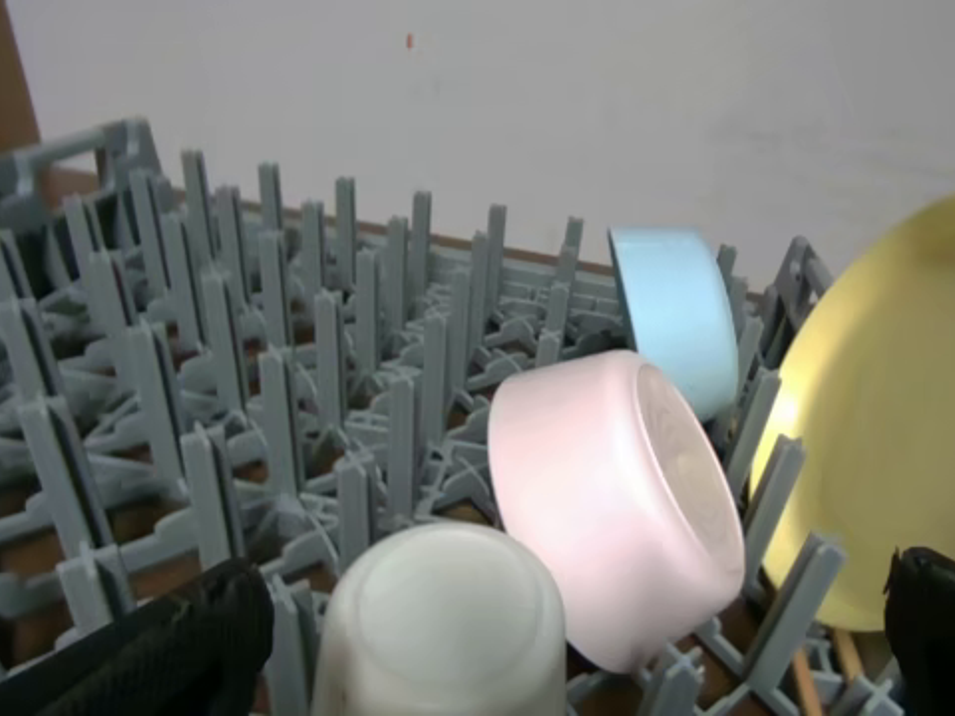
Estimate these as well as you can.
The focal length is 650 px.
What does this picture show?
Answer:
A gray pronged dish rack holds pink, pale blue, white and yellow dishware in front of a plain pale wall, with dark gripper fingers at the lower edges.
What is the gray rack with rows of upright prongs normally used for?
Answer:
It is used to hold dishes upright, such as for washing or drying.
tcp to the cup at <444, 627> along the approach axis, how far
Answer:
35mm
